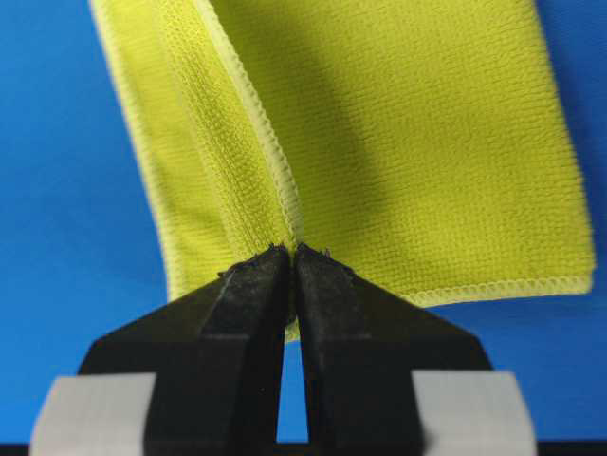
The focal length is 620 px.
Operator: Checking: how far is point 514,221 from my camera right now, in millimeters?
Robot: 198 mm
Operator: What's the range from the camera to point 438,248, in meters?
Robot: 0.200 m
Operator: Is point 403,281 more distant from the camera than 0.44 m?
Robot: No
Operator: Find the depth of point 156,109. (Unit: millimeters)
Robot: 223 mm
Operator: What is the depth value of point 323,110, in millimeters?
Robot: 206 mm
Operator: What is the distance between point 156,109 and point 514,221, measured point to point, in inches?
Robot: 5.1 in
